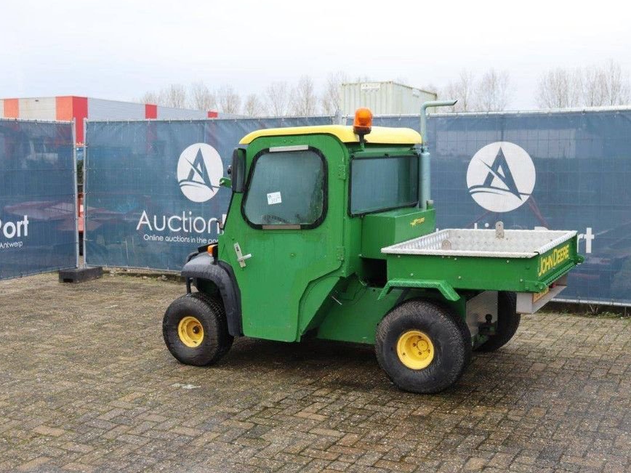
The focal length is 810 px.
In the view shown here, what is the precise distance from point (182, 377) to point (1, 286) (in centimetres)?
615

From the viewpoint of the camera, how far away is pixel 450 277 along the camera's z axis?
6193 millimetres

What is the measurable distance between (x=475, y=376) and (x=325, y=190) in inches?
80.8

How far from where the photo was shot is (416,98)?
62.4ft

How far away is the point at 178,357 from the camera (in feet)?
24.4

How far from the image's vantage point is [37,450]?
538 centimetres

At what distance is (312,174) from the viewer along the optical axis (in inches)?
264

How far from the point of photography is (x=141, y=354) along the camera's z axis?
25.9 ft

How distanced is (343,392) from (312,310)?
0.73 meters

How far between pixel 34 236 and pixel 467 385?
7.31m

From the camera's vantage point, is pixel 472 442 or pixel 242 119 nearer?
pixel 472 442

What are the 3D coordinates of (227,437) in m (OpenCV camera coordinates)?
(-0.60, 1.37, 5.57)

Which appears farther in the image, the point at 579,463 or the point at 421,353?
the point at 421,353

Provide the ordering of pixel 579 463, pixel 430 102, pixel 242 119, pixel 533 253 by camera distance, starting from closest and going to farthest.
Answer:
pixel 579 463 < pixel 533 253 < pixel 430 102 < pixel 242 119

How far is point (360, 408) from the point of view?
6133 millimetres

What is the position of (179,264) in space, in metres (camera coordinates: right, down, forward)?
(-1.97, 0.41, 11.86)

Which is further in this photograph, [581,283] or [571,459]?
[581,283]

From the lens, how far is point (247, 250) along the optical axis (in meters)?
7.01

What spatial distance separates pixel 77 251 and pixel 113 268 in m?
0.95

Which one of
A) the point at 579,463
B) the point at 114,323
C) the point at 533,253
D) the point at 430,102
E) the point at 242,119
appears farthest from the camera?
the point at 242,119

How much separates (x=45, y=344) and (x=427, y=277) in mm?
4252

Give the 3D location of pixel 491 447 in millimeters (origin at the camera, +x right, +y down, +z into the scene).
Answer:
(1145, 1375, 5297)

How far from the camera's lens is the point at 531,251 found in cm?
711
